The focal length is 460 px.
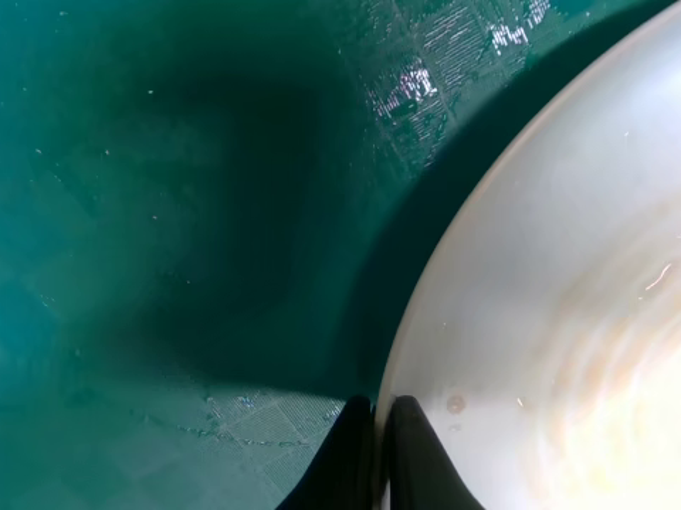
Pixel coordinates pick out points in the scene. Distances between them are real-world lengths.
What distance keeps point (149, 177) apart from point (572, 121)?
3.17 inches

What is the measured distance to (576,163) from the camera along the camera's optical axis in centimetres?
8.6

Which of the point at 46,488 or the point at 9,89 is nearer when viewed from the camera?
the point at 9,89

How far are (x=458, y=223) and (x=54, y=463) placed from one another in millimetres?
101

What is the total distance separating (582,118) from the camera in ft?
0.276

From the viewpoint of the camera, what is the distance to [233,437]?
104mm

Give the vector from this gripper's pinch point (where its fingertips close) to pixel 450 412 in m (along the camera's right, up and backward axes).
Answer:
(0.017, -0.001, -0.006)

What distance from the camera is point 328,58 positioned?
0.084m

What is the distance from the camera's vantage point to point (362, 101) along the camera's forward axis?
8.6cm

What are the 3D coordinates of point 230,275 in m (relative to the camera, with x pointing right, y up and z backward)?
(-0.022, -0.004, -0.094)

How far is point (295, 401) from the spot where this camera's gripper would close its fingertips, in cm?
1.9

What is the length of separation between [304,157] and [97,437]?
0.246 feet

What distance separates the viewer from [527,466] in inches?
4.14

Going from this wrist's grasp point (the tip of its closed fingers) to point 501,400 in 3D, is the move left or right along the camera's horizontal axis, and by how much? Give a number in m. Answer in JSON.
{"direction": "right", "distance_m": 0.028}

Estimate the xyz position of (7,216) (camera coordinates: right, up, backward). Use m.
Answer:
(-0.061, 0.007, -0.090)

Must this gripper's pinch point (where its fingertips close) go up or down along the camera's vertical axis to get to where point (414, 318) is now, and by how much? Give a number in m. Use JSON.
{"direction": "up", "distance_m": 0.021}

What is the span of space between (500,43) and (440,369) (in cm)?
6.6

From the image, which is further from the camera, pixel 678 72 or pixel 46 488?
pixel 46 488

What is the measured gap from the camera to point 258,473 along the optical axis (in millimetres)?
107

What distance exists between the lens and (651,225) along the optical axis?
0.296 feet

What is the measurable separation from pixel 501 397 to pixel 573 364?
0.058 ft

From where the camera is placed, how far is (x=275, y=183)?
90 millimetres

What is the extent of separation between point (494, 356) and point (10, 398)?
3.98 inches

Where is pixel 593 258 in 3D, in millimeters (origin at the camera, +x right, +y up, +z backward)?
(53, -1, -92)
